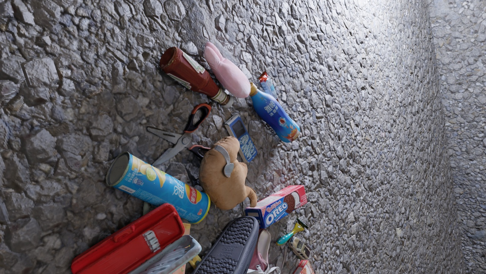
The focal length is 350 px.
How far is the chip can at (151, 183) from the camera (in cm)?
69.8
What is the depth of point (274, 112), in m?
0.930
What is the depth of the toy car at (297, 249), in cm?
104.9
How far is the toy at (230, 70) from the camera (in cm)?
83.7
